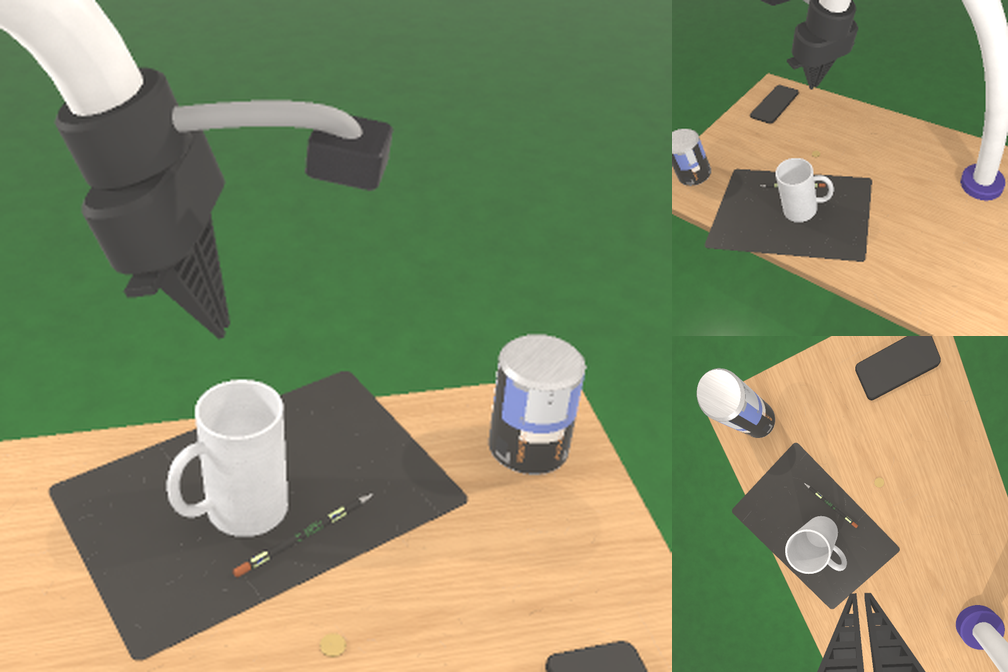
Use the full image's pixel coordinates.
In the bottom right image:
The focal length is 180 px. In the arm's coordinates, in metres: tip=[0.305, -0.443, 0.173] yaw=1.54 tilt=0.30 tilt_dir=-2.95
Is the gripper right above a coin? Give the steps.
Coin: at (879, 482)
Going straight down, the gripper lands at: (857, 521)
Gap right in the image ≈ 0.047 m
Gap up in the image ≈ 0.080 m
Image right, in the arm's axes = (cos(yaw), sin(yaw)) = (cos(1.54), sin(1.54)) = (0.031, 1.000)
Image up, in the arm's axes = (-sin(yaw), cos(yaw)) = (-1.000, 0.031)
Move = gap right · image right + gap up · image up = 0.047 · (0.031, 1.000) + 0.080 · (-1.000, 0.031) = (-0.079, 0.049) m
Goal = tip + move = (0.305, -0.443) + (-0.079, 0.049) = (0.226, -0.394) m
Distance to move = √((-0.079)² + 0.049²) = 0.093 m
Lined up (within 0.02 m)? 0.093 ≥ 0.02, so no
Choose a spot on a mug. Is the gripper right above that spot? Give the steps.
Mug: at (814, 547)
Going straight down, the gripper lands at: (857, 521)
Gap right in the image ≈ -0.091 m
Gap up in the image ≈ -0.051 m
Image right, in the arm's axes = (cos(yaw), sin(yaw)) = (cos(1.54), sin(1.54)) = (0.031, 1.000)
Image up, in the arm's axes = (-sin(yaw), cos(yaw)) = (-1.000, 0.031)
Move = gap right · image right + gap up · image up = -0.091 · (0.031, 1.000) + (-0.051) · (-1.000, 0.031) = (0.048, -0.093) m
Goal = tip + move = (0.305, -0.443) + (0.048, -0.093) = (0.353, -0.536) m
Distance to move = √(0.048² + (-0.093)²) = 0.105 m
Lined up (within 0.02 m)? 0.105 ≥ 0.02, so no
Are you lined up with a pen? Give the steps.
Pen: at (831, 505)
Going straight down, the gripper lands at: (857, 521)
Gap right in the image ≈ -0.052 m
Gap up in the image ≈ 0.035 m
Image right, in the arm's axes = (cos(yaw), sin(yaw)) = (cos(1.54), sin(1.54)) = (0.031, 1.000)
Image up, in the arm's axes = (-sin(yaw), cos(yaw)) = (-1.000, 0.031)
Move = gap right · image right + gap up · image up = -0.052 · (0.031, 1.000) + 0.035 · (-1.000, 0.031) = (-0.037, -0.051) m
Goal = tip + move = (0.305, -0.443) + (-0.037, -0.051) = (0.268, -0.494) m
Distance to move = √((-0.037)² + (-0.051)²) = 0.063 m
Lined up (within 0.02 m)? 0.063 ≥ 0.02, so no
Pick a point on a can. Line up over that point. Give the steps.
Can: at (734, 403)
Going straight down, the gripper lands at: (857, 521)
Gap right in the image ≈ -0.176 m
Gap up in the image ≈ 0.201 m
Image right, in the arm's axes = (cos(yaw), sin(yaw)) = (cos(1.54), sin(1.54)) = (0.031, 1.000)
Image up, in the arm's axes = (-sin(yaw), cos(yaw)) = (-1.000, 0.031)
Move = gap right · image right + gap up · image up = -0.176 · (0.031, 1.000) + 0.201 · (-1.000, 0.031) = (-0.206, -0.170) m
Goal = tip + move = (0.305, -0.443) + (-0.206, -0.170) = (0.099, -0.613) m
Distance to move = √((-0.206)² + (-0.170)²) = 0.267 m
Lined up already (within 0.02 m)? 0.267 ≥ 0.02, so no
